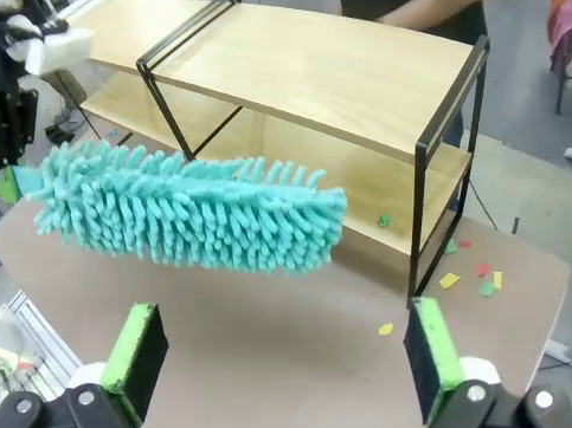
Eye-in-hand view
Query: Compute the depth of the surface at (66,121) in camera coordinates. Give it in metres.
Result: The surface at (66,121) appears at a camera distance of 2.616 metres.
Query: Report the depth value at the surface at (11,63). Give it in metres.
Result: The distance from the camera to the surface at (11,63) is 0.286 metres.
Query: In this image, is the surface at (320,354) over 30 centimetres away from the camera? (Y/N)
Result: Y
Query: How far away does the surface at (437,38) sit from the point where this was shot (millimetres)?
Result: The camera sees the surface at (437,38) at a depth of 467 millimetres.
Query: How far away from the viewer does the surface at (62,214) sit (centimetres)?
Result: From the viewpoint of this photo, the surface at (62,214) is 34.6 centimetres away.
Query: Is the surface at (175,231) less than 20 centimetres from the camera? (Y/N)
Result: N
